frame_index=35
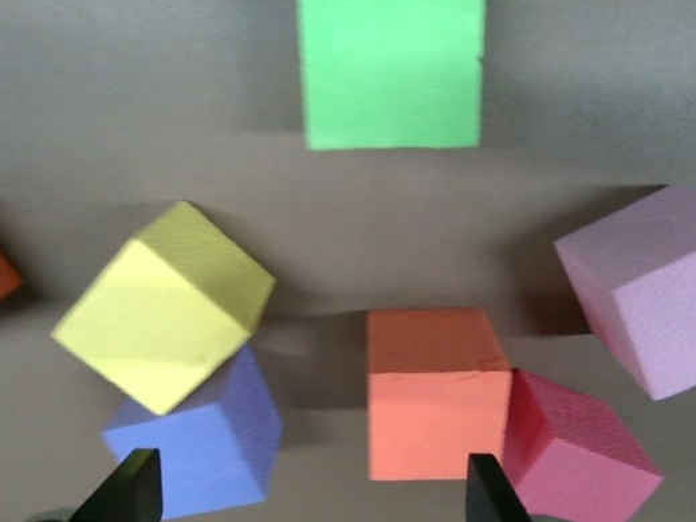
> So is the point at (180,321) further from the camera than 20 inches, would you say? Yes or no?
No.
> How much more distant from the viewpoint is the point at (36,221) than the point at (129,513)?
The difference in camera distance, the point at (36,221) minus the point at (129,513), is 5.3 inches.
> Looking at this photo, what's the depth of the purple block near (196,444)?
The camera is separated from the purple block near (196,444) by 9.2 inches.
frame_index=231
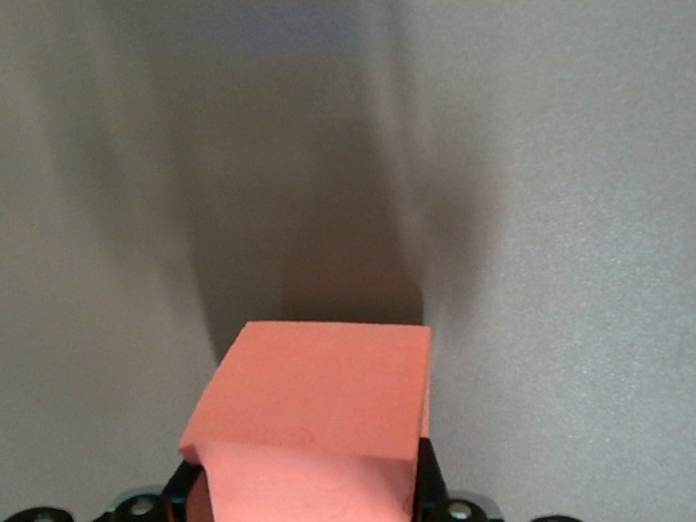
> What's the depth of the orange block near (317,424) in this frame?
Looking through the camera, the orange block near (317,424) is about 5.0 inches away.
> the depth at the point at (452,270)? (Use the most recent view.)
The depth of the point at (452,270) is 6.6 inches.
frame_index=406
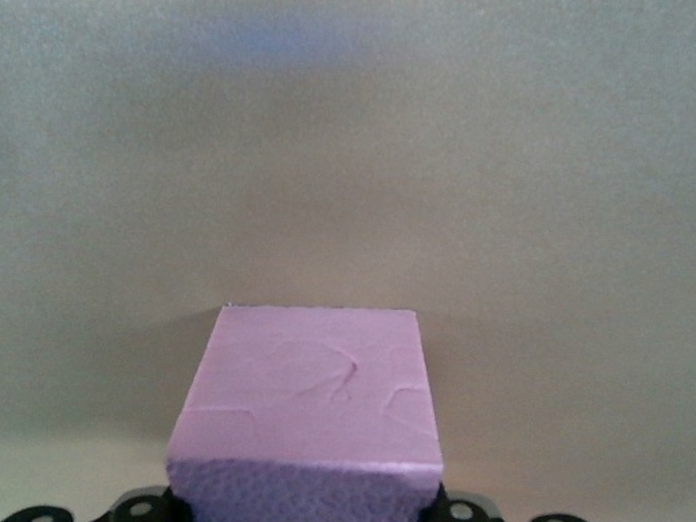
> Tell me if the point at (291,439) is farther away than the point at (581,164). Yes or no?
No.
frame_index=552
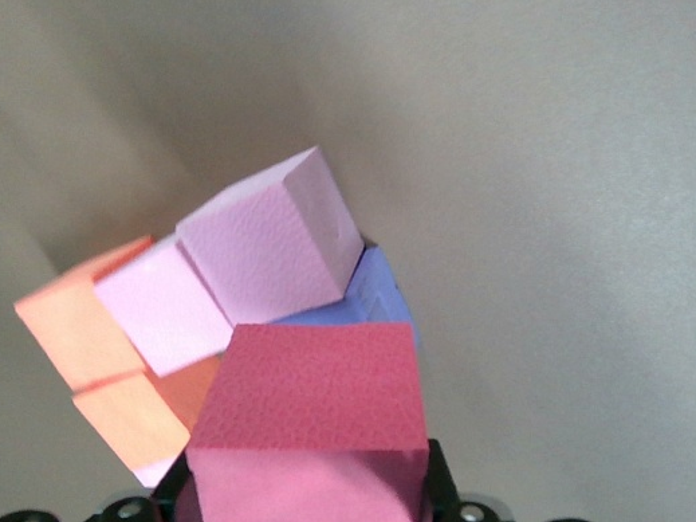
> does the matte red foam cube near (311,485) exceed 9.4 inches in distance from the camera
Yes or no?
No.
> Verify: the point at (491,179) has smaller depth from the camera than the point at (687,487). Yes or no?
Yes.
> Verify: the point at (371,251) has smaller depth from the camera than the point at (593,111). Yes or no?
No.
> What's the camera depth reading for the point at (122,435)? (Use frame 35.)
The z-distance from the camera to the point at (122,435) is 9.2 inches.
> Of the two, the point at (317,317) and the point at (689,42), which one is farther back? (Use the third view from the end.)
In terms of distance to the camera, between the point at (317,317) and the point at (689,42) the larger belongs to the point at (317,317).
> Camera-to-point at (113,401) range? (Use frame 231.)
Judging by eye, the point at (113,401) is 8.4 inches from the camera.
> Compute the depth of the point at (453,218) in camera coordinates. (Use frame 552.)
The range from the camera to the point at (453,218) is 10.7 inches.
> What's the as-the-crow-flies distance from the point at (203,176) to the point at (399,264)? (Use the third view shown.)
In the real scene, the point at (203,176) and the point at (399,264) are separated by 2.4 inches, point to point.
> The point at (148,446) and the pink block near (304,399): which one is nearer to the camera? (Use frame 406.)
Looking at the point at (148,446) and the pink block near (304,399), the camera sits closer to the pink block near (304,399).
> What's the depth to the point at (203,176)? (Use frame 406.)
The depth of the point at (203,176) is 5.5 inches.
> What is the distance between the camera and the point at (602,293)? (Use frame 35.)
The point at (602,293) sits 8.5 inches from the camera.
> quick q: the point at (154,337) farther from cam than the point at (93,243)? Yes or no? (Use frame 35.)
No.
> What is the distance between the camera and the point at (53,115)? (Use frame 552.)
The depth of the point at (53,115) is 11.7 inches.
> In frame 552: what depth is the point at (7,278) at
Relative to the camera, the point at (7,278) sits at a depth of 14.0 inches.
